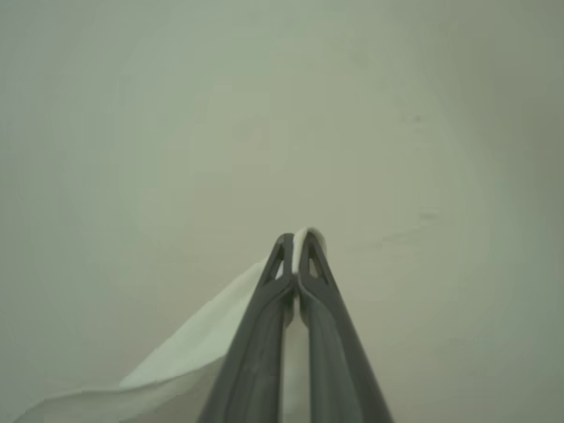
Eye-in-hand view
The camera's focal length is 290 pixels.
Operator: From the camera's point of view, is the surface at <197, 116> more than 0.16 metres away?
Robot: Yes
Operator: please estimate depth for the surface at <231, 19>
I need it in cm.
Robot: 41.1 centimetres
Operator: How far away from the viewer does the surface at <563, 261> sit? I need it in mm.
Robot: 279 millimetres
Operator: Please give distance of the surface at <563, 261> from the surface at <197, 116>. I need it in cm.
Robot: 46.9 centimetres
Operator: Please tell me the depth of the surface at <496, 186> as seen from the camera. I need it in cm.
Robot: 29.2 centimetres
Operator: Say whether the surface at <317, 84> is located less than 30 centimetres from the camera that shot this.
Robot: No
